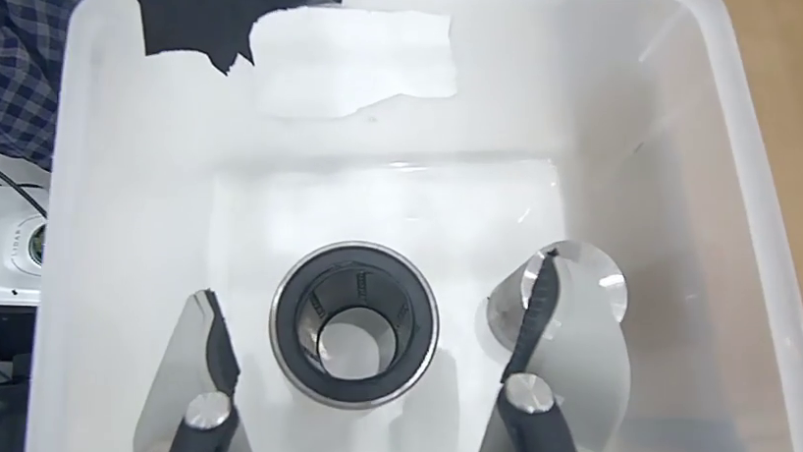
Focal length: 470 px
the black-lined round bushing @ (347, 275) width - 50 mm
